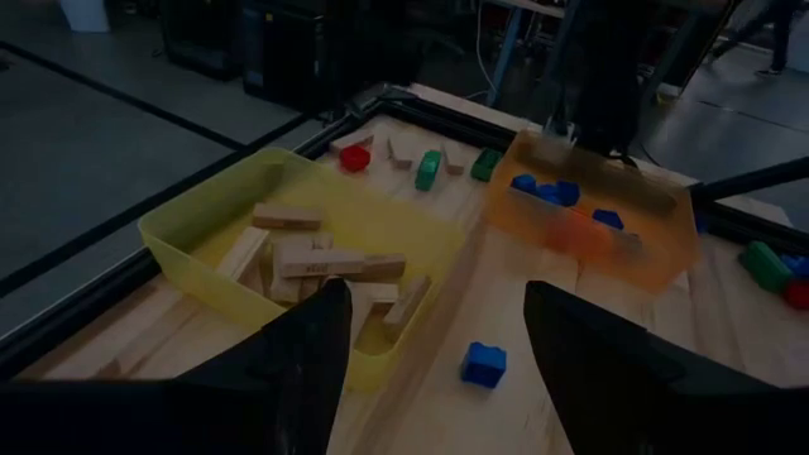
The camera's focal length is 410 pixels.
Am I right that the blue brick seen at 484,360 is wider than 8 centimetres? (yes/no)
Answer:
no
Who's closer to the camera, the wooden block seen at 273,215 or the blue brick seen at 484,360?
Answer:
the blue brick
